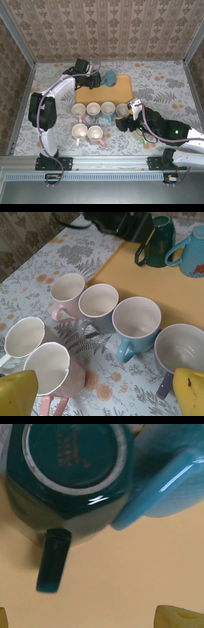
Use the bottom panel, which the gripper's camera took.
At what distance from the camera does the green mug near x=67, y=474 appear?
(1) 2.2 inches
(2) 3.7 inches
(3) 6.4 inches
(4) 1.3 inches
(2) 3.7 inches
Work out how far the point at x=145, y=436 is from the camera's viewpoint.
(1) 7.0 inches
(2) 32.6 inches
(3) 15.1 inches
(1) 7.0 inches
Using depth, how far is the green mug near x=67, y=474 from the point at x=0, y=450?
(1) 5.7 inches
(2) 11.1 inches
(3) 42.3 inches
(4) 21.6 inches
(1) 5.7 inches
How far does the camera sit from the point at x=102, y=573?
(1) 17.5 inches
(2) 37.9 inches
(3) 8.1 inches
(3) 8.1 inches
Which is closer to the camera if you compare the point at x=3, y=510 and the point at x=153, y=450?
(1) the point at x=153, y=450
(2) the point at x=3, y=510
(1) the point at x=153, y=450
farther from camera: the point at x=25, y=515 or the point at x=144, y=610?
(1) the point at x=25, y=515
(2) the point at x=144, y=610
(2) the point at x=144, y=610
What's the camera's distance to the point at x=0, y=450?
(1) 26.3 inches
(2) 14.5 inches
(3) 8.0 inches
(3) 8.0 inches
